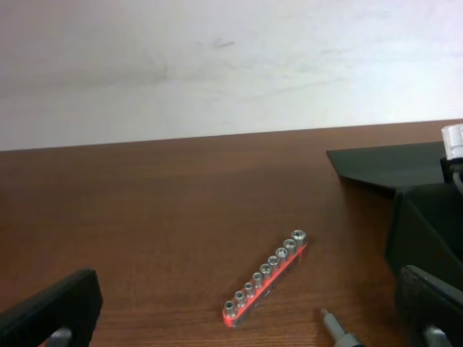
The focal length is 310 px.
The TCP reaches the socket rail after a tool-frame translation of 0.9 cm to the right, 14.7 cm down and 14.0 cm forward.
